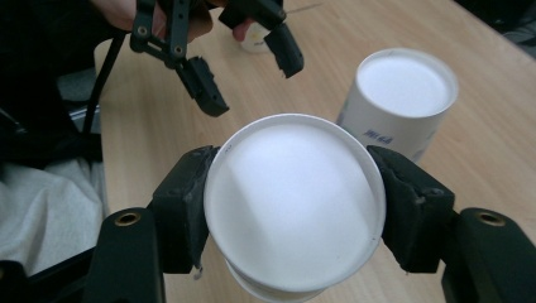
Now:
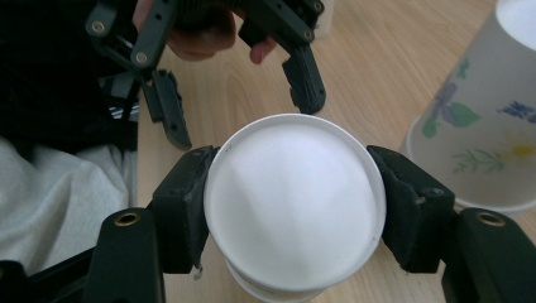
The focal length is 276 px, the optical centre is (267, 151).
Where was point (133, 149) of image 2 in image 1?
[99, 160]
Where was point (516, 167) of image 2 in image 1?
hidden
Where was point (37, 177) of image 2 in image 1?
[12, 195]
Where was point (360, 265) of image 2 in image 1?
moved
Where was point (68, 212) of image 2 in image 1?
[49, 225]
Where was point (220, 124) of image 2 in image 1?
[181, 135]
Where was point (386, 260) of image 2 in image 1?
hidden
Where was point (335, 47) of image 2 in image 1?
hidden
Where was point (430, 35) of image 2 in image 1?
[355, 51]
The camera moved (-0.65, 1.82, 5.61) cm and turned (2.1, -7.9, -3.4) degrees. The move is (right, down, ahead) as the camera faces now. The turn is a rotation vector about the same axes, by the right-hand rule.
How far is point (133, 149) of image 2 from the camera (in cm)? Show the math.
Same point in image 1: (99, 160)
Lens distortion: small
Without the rotation = (99, 160) rotated by (-2.1, 7.9, 3.4) degrees = (147, 161)
Disparity in x = 147 - 133 = 14 px
Pixels from centre = 147 - 267 = -120 px
Depth = (focal length · move right - pixels from centre · move ahead) / disparity = (276 · (-0.65) - (-120) · 5.61) / 14 = (-179.4 - (-673.2)) / 14 = 493.8 / 14 = 35.3 cm
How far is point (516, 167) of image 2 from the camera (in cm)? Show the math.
Same point in image 1: hidden, so can't triangulate
Depth by eye ≈ 11.5 cm
